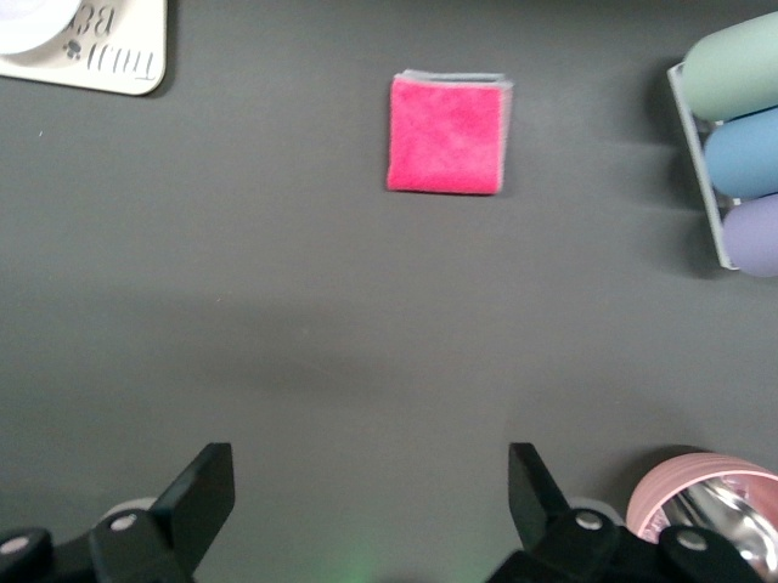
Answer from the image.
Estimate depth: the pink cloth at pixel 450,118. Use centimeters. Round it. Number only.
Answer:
49
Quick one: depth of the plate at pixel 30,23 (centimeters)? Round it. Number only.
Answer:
51
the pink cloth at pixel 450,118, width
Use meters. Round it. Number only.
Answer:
0.12
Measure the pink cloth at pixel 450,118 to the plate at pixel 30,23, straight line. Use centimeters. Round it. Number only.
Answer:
47
